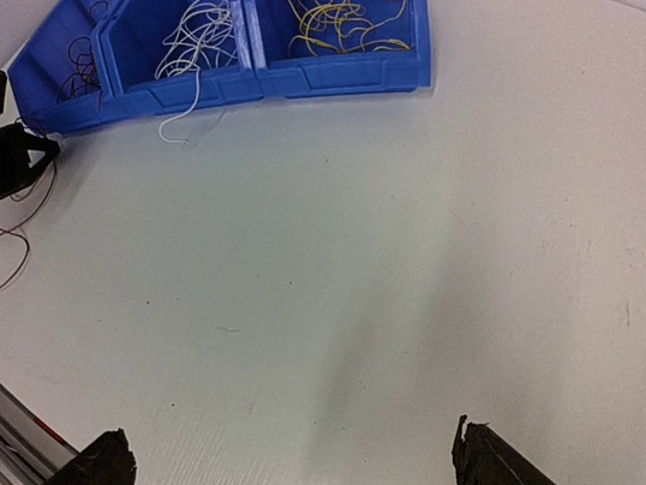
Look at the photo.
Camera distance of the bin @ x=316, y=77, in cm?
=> 34.5
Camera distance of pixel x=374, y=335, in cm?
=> 28.0
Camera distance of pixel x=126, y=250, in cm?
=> 34.4
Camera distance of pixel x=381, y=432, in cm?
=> 25.0
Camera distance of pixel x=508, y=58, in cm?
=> 37.9
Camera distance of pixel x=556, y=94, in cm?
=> 35.0
